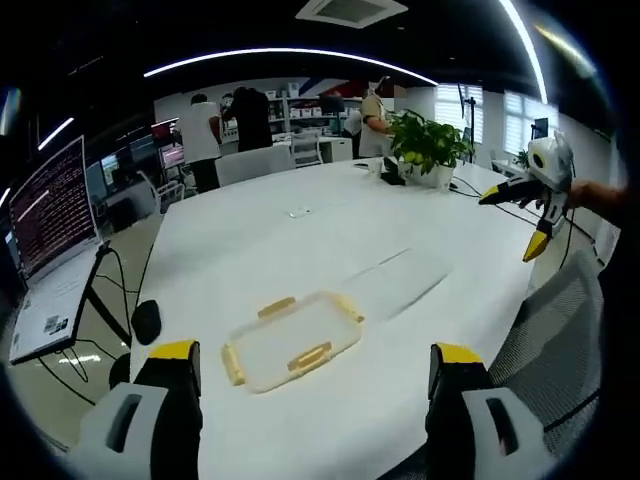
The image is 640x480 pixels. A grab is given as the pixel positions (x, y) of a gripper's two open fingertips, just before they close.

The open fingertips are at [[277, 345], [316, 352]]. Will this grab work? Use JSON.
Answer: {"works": false, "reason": "finger_hits_object"}

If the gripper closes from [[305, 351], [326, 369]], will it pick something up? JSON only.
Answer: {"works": true}

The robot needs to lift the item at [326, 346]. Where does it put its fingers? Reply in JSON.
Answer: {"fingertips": [[300, 346], [333, 374]]}

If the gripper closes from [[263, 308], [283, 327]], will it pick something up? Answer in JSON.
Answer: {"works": true}

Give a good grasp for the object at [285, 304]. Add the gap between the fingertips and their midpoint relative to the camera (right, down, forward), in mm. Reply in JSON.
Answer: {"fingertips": [[258, 326], [298, 303]], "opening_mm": 71, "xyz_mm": [-58, 102, 303]}

